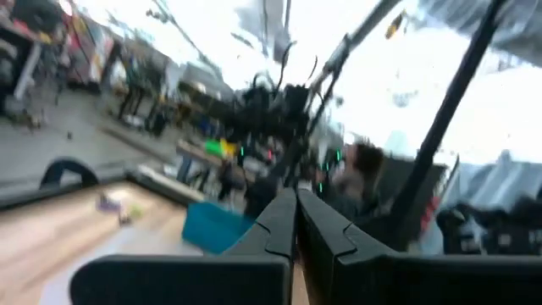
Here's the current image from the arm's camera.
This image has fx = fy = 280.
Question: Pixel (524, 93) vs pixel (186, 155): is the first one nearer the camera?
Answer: No

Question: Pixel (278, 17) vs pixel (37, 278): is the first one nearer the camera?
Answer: No

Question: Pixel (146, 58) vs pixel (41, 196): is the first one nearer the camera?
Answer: No

